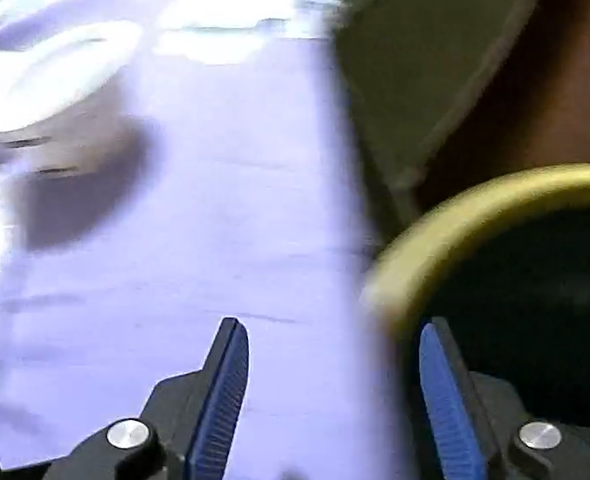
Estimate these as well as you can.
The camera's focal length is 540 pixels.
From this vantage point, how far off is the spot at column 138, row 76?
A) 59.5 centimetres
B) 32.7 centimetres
B)

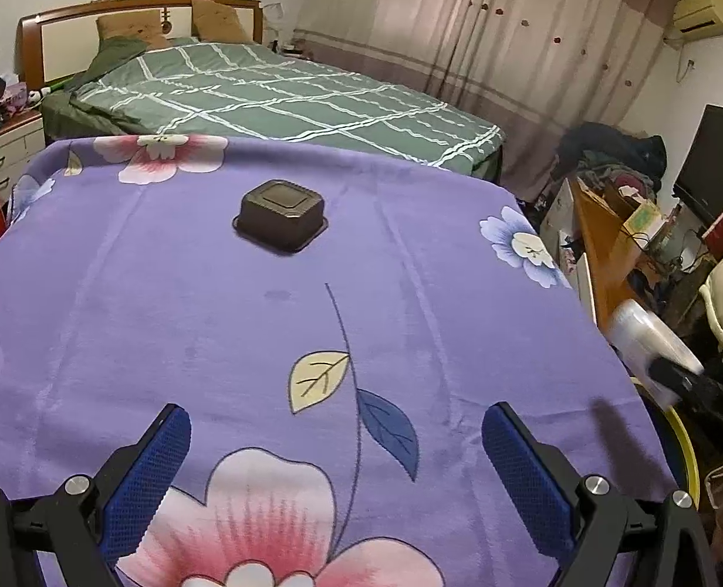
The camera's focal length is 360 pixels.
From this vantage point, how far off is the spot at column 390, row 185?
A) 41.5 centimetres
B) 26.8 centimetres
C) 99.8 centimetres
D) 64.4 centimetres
A)

